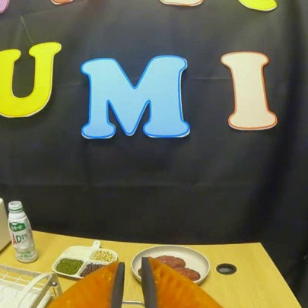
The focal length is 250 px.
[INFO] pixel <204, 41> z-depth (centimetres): 74.4
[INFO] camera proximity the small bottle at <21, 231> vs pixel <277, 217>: small bottle at <21, 231>
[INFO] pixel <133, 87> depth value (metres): 0.766
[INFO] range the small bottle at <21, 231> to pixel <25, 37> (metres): 0.776
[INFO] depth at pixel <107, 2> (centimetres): 73.3
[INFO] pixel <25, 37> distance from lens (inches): 29.5
